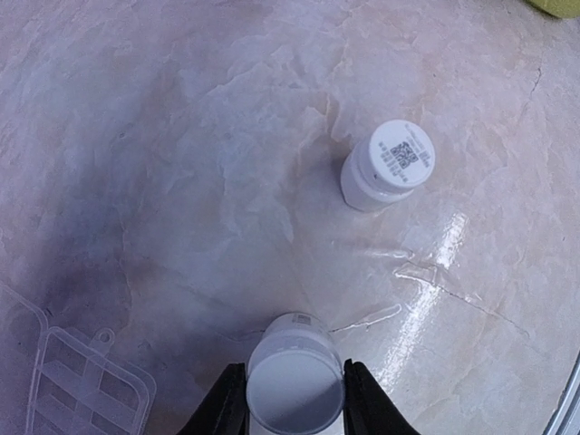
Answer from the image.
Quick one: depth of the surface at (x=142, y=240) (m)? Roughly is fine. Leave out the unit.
0.15

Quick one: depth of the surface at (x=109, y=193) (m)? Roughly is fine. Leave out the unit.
0.15

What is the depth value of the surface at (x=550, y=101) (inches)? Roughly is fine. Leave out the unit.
7

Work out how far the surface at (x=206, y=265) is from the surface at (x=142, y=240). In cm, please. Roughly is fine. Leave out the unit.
4

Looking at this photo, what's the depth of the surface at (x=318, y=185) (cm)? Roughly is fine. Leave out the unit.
15

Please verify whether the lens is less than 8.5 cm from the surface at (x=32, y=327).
No

